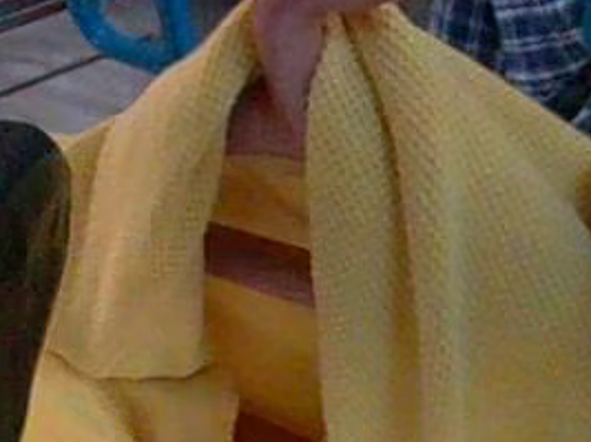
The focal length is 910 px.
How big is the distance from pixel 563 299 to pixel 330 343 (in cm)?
2.3

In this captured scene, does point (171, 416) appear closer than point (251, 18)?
No

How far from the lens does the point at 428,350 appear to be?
0.09 meters

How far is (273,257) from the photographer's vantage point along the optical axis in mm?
105

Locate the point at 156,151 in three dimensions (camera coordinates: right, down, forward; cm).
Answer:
(-1.4, -0.7, 9.2)

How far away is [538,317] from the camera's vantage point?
0.293ft

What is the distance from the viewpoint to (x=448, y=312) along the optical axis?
85 millimetres

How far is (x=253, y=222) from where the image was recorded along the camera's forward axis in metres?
0.10

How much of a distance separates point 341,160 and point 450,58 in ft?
0.05

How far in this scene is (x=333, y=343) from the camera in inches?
3.60

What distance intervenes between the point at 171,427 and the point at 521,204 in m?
0.06

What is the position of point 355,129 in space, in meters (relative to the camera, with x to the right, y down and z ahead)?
(0.006, -0.009, 0.082)

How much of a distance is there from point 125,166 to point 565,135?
0.05 meters

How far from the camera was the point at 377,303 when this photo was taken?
0.09m

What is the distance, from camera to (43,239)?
8.6cm

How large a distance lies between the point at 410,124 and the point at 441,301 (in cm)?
1.7

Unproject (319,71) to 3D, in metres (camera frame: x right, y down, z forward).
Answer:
(0.002, -0.014, 0.082)

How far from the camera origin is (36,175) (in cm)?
8.5
